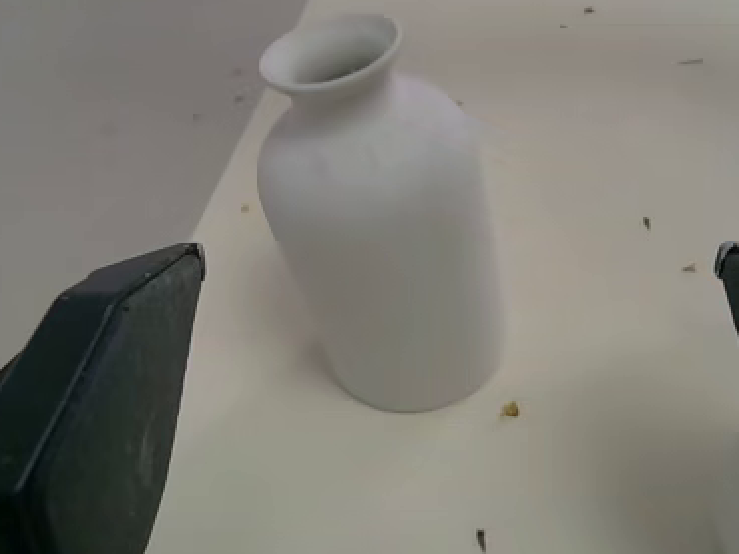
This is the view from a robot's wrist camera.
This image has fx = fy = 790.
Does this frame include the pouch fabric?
no
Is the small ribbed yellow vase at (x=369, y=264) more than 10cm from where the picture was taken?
small ribbed yellow vase not found
Point to a bottle-shaped white vase.
(x=379, y=230)
